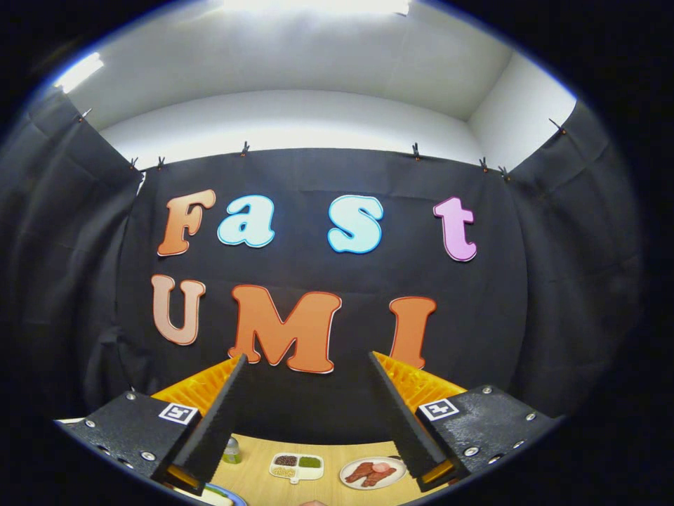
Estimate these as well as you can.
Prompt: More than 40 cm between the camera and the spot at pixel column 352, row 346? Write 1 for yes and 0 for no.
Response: 1

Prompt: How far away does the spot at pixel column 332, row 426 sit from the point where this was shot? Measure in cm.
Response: ~57.0 cm

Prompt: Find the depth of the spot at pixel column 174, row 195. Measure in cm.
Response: ~87.1 cm

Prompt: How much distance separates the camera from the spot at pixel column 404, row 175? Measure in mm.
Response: ~926 mm

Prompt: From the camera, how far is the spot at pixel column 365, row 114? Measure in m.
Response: ~1.581 m

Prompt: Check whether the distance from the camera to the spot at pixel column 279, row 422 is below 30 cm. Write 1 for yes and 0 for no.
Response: 0

